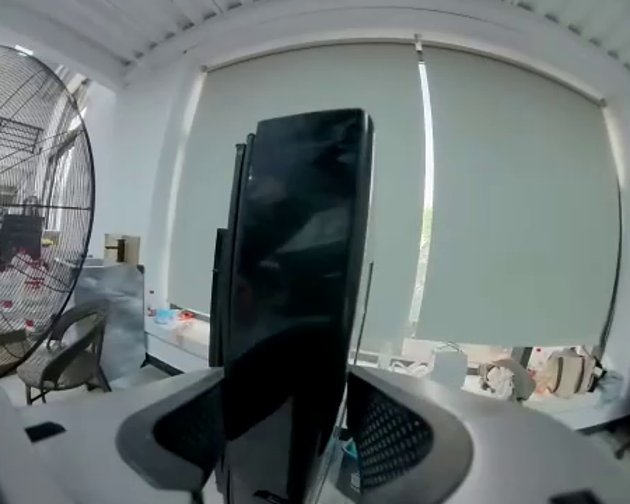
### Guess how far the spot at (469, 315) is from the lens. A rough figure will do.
104 centimetres

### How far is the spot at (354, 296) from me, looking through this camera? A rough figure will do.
9 centimetres

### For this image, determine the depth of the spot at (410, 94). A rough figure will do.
113 centimetres

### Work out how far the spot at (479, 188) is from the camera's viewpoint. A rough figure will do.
104 centimetres

